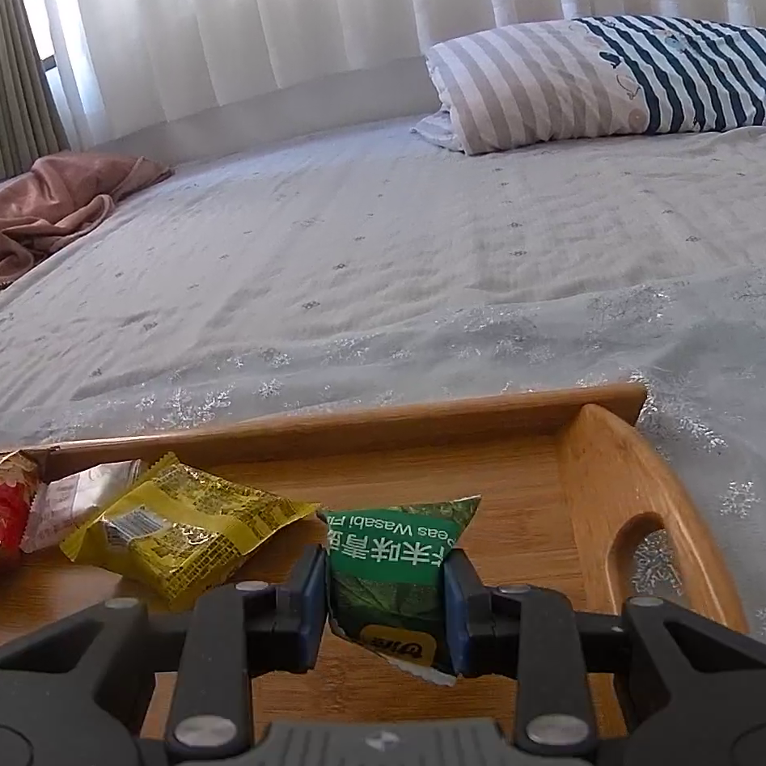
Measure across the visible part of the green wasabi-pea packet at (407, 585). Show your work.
Real size: about 3.6 cm
Opposite edges: (400, 505), (414, 663)
Size in the image = sqrt((414 - 400)^2 + (663 - 505)^2) = 159 px
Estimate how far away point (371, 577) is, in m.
0.13
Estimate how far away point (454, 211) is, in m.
0.61
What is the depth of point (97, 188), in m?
1.16
